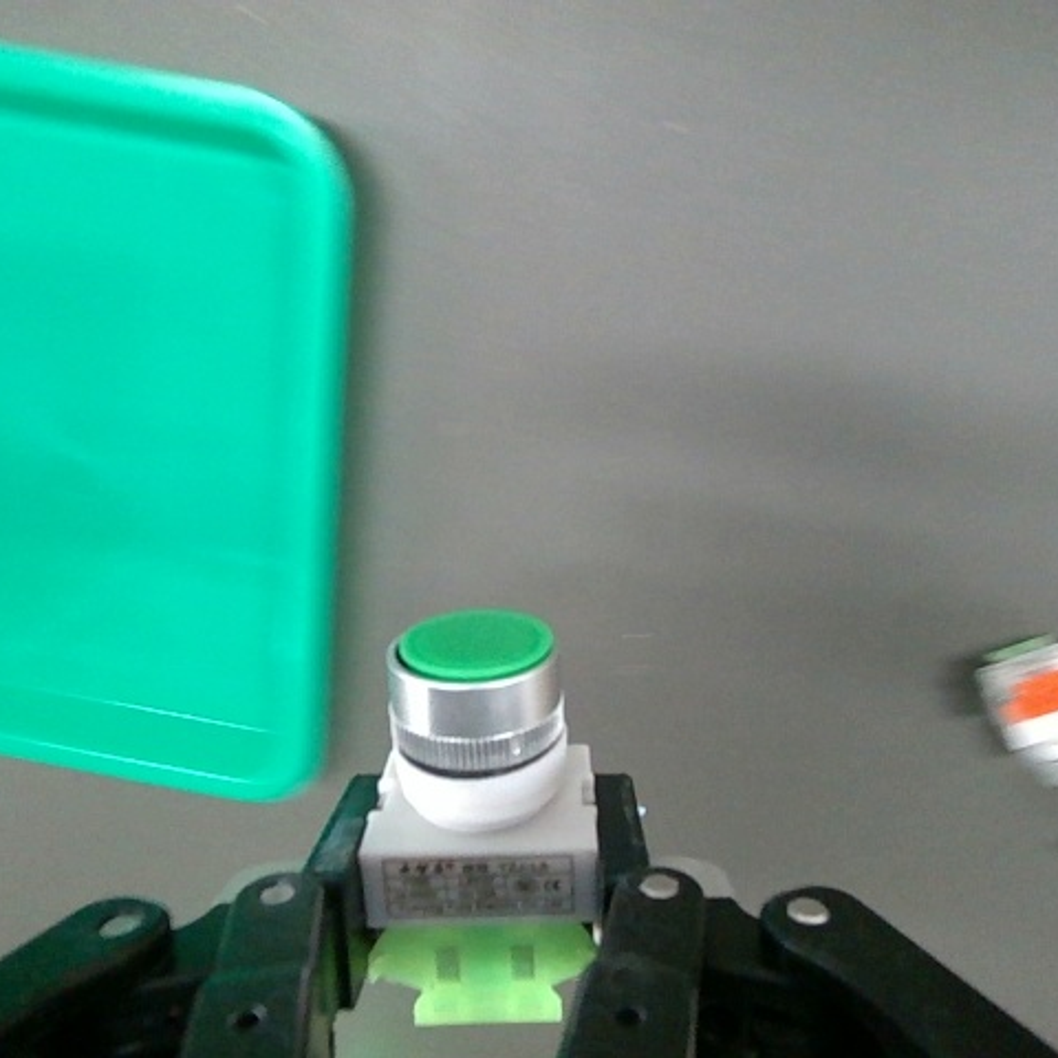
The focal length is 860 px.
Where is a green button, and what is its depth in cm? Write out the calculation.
Pixel: (468, 644)
Endpoints: (400, 646), (552, 646)
Apparent size = 552 - 400 = 152 px
Actual size ≈ 2.5 cm
Distance = focal length * actual size / apparent size = 860 * 2.5 / 152 = 14.1 cm
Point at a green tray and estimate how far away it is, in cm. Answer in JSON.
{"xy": [91, 258], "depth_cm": 36.5}
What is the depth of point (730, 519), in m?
0.384
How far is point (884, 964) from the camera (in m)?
0.098
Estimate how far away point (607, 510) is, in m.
0.389
